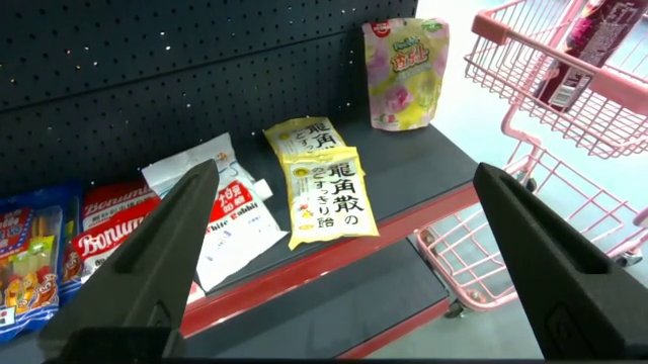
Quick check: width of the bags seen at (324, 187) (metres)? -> I'd estimate 0.123 m.
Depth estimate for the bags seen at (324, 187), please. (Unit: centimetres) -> The depth is 53.9 cm.
